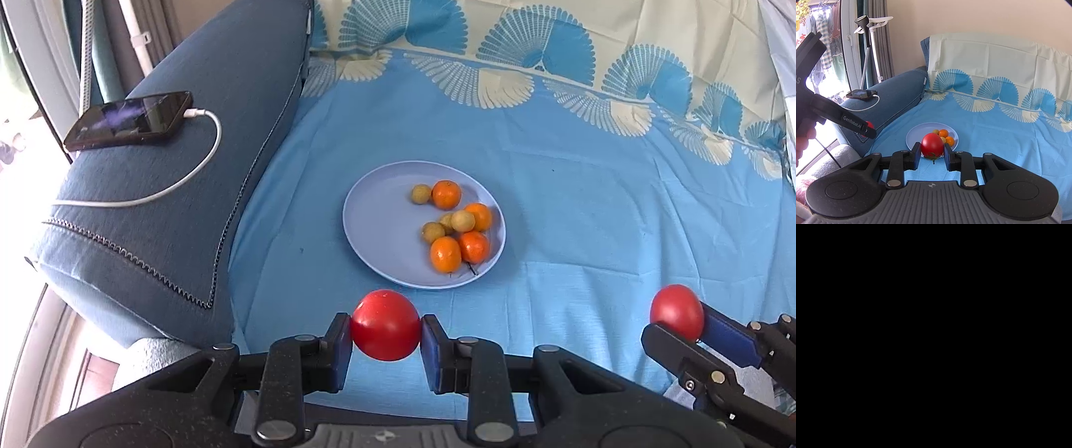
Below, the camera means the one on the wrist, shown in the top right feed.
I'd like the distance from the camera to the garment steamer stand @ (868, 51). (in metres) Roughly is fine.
Looks like 0.76 metres.
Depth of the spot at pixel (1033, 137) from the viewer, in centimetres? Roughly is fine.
It's roughly 44 centimetres from the lens.
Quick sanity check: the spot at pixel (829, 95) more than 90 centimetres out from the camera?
yes
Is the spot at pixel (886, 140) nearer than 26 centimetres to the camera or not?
no
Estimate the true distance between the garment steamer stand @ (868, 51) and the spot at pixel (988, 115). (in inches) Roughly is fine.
I'd say 35 inches.
